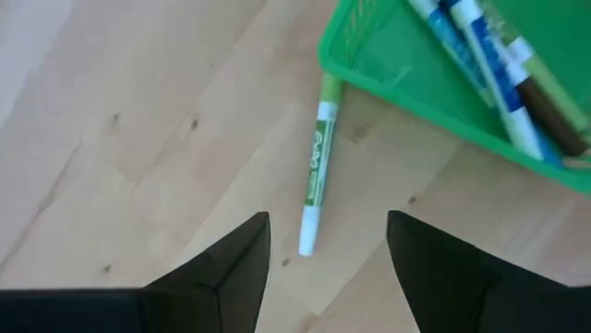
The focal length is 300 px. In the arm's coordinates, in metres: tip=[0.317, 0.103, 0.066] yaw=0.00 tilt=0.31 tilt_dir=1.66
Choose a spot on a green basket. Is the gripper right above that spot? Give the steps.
Green basket: pixel (380, 51)
Going straight down, the gripper lands at: (319, 198)
Offset right in the image ≈ 0.034 m
Offset up in the image ≈ 0.082 m
Image right, in the arm's axes = (cos(yaw), sin(yaw)) = (cos(0.00), sin(0.00)) = (1.000, 0.000)
Image up, in the arm's axes = (-sin(yaw), cos(yaw)) = (0.000, 1.000)
Move = offset right × image right + offset up × image up = 0.034 × (1.000, 0.000) + 0.082 × (0.000, 1.000) = (0.034, 0.082) m
Target = tip + move = (0.317, 0.103) + (0.034, 0.082) = (0.351, 0.185) m
Distance to move = √(0.034² + 0.082²) = 0.089 m
Lined up (within 0.02 m)? 0.089 ≥ 0.02, so no
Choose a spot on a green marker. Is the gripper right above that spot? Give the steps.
Green marker: pixel (308, 230)
Going straight down, the gripper lands at: (319, 198)
Offset right in the image ≈ -0.006 m
Offset up in the image ≈ -0.019 m
Image right, in the arm's axes = (cos(yaw), sin(yaw)) = (cos(0.00), sin(0.00)) = (1.000, 0.000)
Image up, in the arm's axes = (-sin(yaw), cos(yaw)) = (0.000, 1.000)
Move = offset right × image right + offset up × image up = -0.006 × (1.000, 0.000) + (-0.019) × (0.000, 1.000) = (-0.006, -0.019) m
Target = tip + move = (0.317, 0.103) + (-0.006, -0.019) = (0.311, 0.084) m
Distance to move = √((-0.006)² + (-0.019)²) = 0.01992 m
Lined up (within 0.02 m)? 0.01992 < 0.02, so yes
